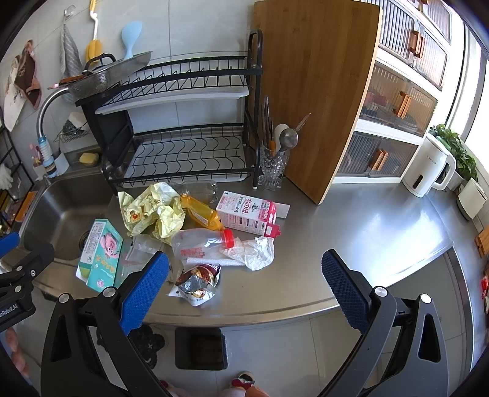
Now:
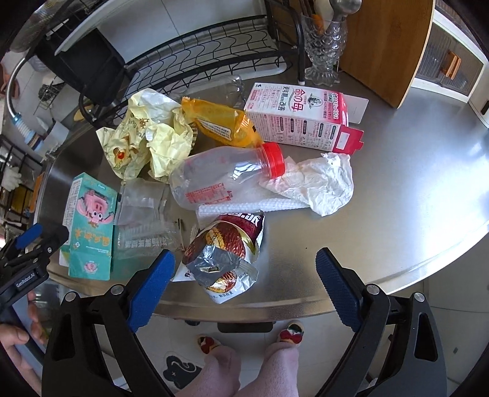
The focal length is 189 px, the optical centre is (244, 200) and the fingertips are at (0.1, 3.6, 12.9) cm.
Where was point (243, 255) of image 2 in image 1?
[209, 282]
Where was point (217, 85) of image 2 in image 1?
[202, 186]
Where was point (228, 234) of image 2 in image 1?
[203, 271]
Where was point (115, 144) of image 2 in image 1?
[133, 208]
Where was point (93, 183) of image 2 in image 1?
[111, 228]
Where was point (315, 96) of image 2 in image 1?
[256, 204]
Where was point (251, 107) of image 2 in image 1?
[220, 208]
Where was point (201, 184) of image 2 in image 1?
[188, 246]
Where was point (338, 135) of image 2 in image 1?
[266, 227]
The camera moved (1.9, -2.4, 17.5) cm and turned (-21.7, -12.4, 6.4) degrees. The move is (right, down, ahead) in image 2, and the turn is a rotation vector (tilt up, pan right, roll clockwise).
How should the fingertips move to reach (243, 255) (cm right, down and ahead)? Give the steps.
Match in image 1: (209, 282)
Lens distortion: too large to triangulate
Estimated depth ≈ 14.7 cm
Right of the camera = (x − centre x) × depth / focal length = (243 − 244) × 14.7 / 189 = -0.1 cm
Down from the camera = (y − centre y) × depth / focal length = (255 − 200) × 14.7 / 189 = 4.3 cm
Offset = (right, down, depth) − fingertips = (-0.1, 4.3, 14.7) − (0.1, 3.6, 12.9) = (-0.2, 0.7, 1.8) cm
Between the fingers? no
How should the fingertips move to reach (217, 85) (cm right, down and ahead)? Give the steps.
Match in image 1: (202, 186)
Lens distortion: too large to triangulate
Estimated depth ≈ 22.7 cm
Right of the camera ≈ -3.7 cm
Down from the camera ≈ -16.1 cm
Offset = (right, down, depth) − fingertips = (-3.7, -16.1, 22.7) − (0.1, 3.6, 12.9) = (-3.8, -19.7, 9.8) cm
Between the fingers? no
